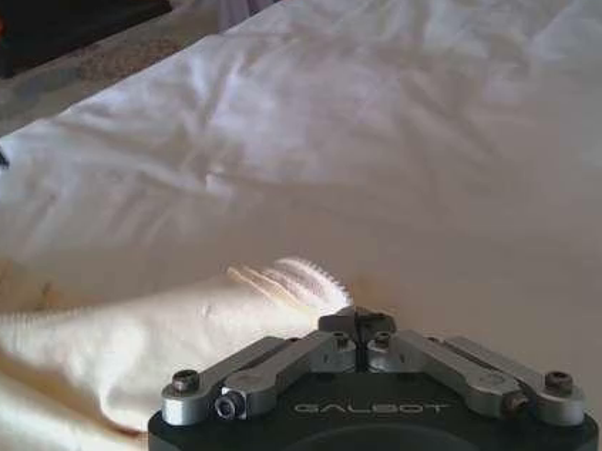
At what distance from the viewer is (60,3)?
10.766 feet

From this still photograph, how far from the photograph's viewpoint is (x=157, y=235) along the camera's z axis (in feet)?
1.550

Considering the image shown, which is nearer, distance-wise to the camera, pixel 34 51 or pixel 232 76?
pixel 232 76

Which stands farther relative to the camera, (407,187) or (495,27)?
(495,27)

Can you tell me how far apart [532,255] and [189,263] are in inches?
9.94

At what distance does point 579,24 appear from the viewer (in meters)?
0.677

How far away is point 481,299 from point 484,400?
0.252 meters

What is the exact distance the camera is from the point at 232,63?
0.738 metres

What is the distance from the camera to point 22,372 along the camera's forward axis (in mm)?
280

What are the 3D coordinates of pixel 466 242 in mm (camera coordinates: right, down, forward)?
(122, 12, 409)

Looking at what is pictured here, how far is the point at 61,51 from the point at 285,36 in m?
2.813

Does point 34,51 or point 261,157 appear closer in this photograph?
point 261,157

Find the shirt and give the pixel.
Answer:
(289,276)

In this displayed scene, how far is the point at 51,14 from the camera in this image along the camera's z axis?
327.0cm

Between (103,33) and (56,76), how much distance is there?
589 mm

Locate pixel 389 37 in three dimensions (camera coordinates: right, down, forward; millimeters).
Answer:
(119, -254, 735)

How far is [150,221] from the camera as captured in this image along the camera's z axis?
19.30 inches

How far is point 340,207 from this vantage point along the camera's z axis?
18.21 inches
